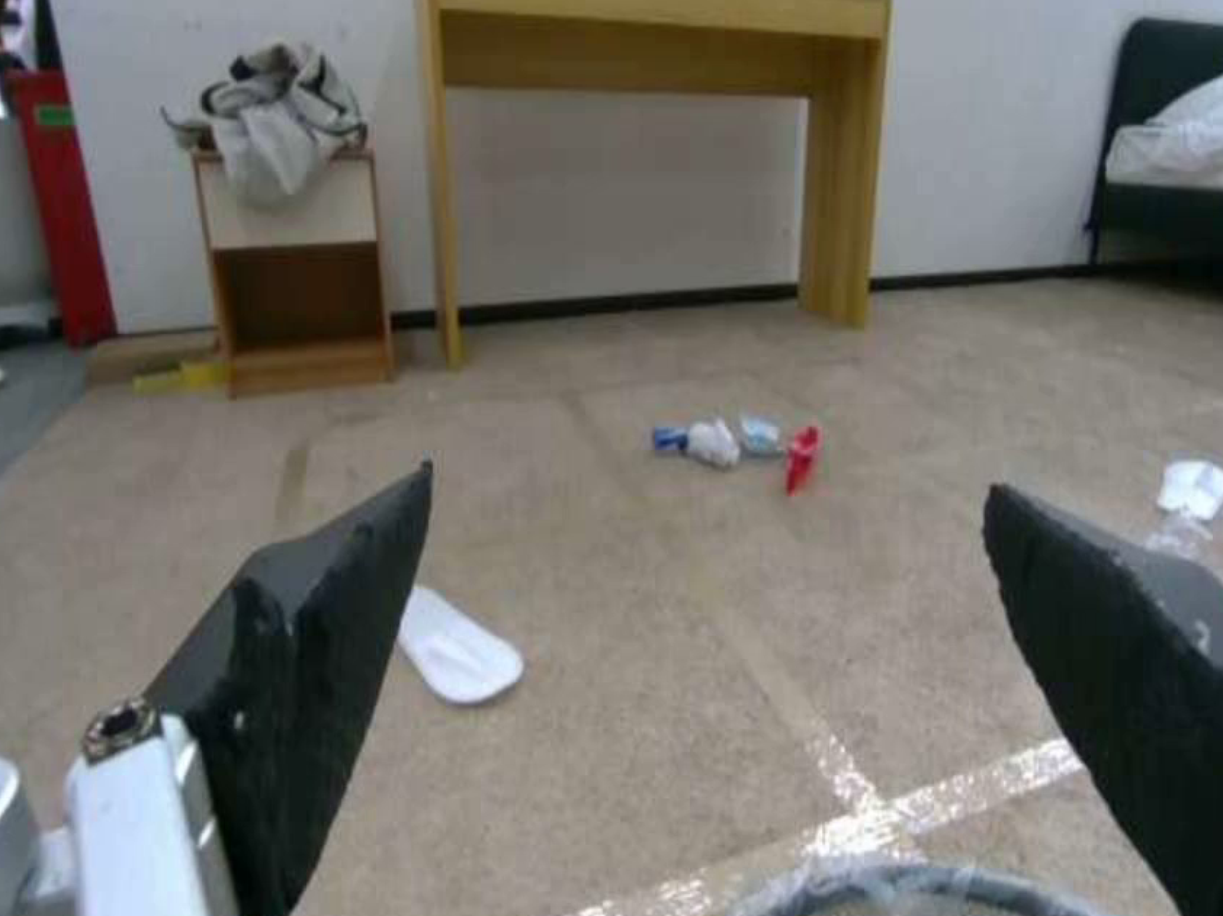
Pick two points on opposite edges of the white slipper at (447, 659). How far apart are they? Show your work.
True size ≈ 10.2 cm
Edges: (429, 686), (474, 621)
Apparent size = sqrt((474 - 429)^2 + (686 - 621)^2) = 79 px
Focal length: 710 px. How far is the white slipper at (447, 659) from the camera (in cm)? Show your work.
Depth = focal length * true size / apparent size = 710 * 10.2 / 79 = 91.7 cm
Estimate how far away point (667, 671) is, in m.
0.885
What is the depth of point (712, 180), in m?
2.561
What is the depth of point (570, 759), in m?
0.757
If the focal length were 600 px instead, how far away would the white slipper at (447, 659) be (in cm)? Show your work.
Depth = focal length * true size / apparent size = 600 * 10.2 / 79 = 77.5 cm
